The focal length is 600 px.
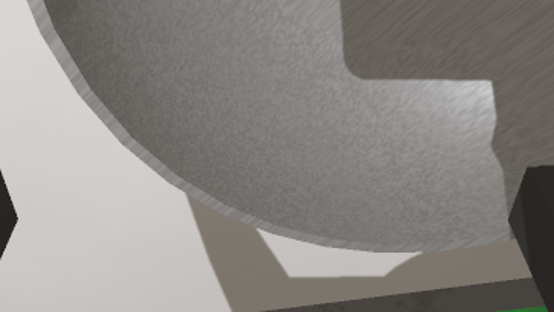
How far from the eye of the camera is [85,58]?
0.121m

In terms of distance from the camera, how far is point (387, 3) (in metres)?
0.163

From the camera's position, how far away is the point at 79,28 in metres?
0.120

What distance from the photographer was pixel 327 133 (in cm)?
16.6

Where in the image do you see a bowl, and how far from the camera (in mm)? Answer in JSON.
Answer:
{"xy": [390, 32], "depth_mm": 167}

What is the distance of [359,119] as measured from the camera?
169mm

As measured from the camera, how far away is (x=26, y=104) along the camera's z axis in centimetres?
17.9

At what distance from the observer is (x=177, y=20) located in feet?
0.474

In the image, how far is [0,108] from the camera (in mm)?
179
